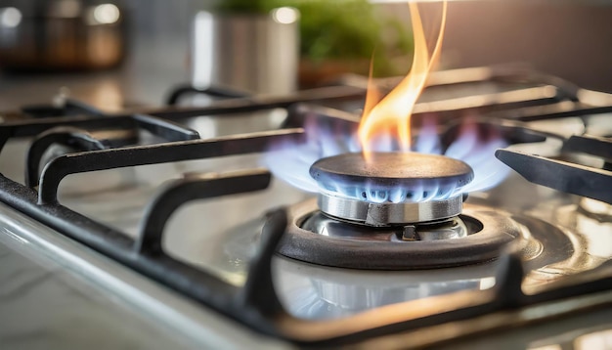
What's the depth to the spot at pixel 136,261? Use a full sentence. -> The distance between the lens and the spot at pixel 136,261 is 57.1 cm.
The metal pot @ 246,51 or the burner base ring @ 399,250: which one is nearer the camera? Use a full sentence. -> Of the metal pot @ 246,51 and the burner base ring @ 399,250, nearest the camera position is the burner base ring.
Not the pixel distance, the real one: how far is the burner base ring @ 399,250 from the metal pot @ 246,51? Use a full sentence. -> The burner base ring @ 399,250 and the metal pot @ 246,51 are 55.4 cm apart.
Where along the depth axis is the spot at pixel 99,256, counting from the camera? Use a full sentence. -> The spot at pixel 99,256 lies at roughly 59.5 cm from the camera.
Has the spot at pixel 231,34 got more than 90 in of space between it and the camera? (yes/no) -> No
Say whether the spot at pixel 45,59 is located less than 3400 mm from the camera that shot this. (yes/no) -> Yes
